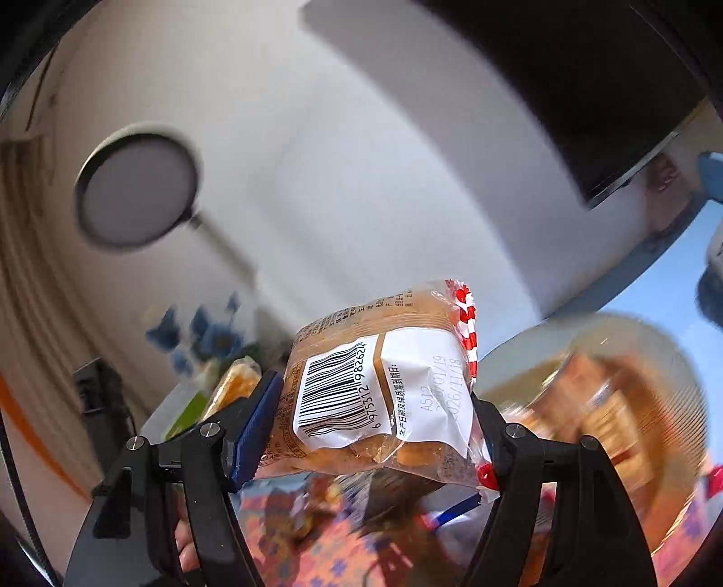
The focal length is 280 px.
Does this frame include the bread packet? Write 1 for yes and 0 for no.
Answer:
1
